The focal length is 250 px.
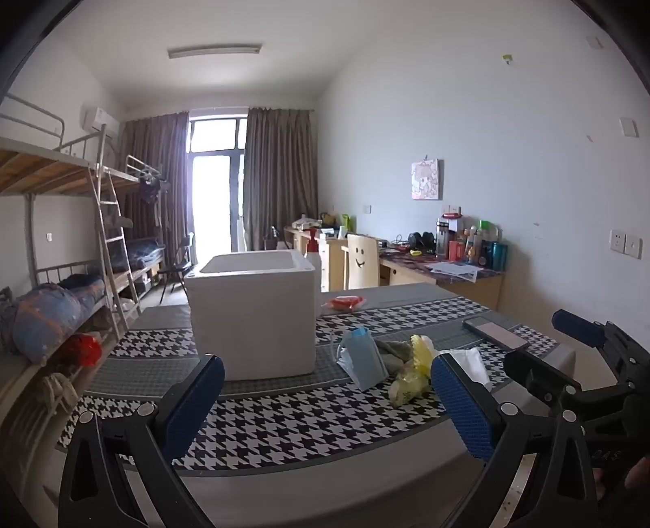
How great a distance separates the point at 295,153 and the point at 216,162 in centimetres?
128.2

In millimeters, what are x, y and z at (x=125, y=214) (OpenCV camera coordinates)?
(-3127, -1059, 2848)

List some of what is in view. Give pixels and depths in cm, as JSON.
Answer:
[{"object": "mask", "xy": [364, 358], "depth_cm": 31.6}]

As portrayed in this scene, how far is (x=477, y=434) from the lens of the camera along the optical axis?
61mm

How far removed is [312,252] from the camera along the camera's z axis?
53.1 centimetres

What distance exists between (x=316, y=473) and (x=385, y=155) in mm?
2341

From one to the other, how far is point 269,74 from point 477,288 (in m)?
3.745

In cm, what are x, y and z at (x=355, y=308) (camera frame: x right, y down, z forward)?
(6.8, 6.0, 58.8)

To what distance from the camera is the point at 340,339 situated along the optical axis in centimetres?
46.2

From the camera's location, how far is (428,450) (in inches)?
8.17

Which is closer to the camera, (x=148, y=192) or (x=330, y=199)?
(x=148, y=192)

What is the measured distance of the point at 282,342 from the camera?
328mm

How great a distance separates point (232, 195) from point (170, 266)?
1.531m

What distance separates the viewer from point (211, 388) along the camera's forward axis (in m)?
0.089

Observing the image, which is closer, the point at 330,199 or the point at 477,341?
the point at 477,341

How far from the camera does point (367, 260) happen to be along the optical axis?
1378mm

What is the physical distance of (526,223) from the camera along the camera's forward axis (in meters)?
0.938

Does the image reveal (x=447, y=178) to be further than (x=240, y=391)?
Yes
